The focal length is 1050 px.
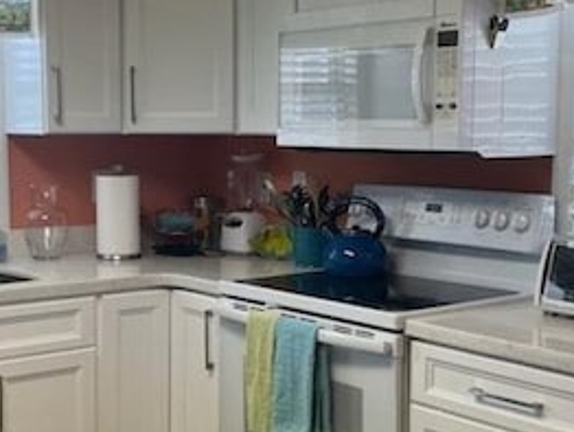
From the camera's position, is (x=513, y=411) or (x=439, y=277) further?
(x=439, y=277)

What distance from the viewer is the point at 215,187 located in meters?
4.30

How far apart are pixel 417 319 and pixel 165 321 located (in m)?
1.08

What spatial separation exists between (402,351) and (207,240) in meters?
1.58

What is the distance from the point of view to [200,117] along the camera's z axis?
3819mm

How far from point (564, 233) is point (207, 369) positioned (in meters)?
1.18

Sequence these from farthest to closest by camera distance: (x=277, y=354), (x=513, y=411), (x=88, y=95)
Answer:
(x=88, y=95), (x=277, y=354), (x=513, y=411)

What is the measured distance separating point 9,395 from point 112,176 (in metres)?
0.94

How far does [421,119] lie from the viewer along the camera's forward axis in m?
3.04

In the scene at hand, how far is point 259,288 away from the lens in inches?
123

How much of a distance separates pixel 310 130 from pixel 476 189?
56cm

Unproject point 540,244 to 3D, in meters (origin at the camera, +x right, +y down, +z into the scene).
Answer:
(0.73, 0.08, 3.11)

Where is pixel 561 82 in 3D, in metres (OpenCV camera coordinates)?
(0.78, -0.38, 3.06)

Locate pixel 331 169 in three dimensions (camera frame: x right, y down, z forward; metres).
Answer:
(0.16, -0.17, 3.82)

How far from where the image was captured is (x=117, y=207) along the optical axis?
3.74 metres

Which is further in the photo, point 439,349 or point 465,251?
point 465,251

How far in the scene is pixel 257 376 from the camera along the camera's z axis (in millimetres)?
2993

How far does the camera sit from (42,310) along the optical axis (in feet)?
10.5

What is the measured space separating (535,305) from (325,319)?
22.3 inches

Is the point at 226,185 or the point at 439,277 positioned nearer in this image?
the point at 439,277

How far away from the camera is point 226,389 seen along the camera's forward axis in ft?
10.7

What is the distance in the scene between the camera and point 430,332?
2646 millimetres

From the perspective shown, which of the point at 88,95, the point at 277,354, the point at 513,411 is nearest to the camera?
the point at 513,411
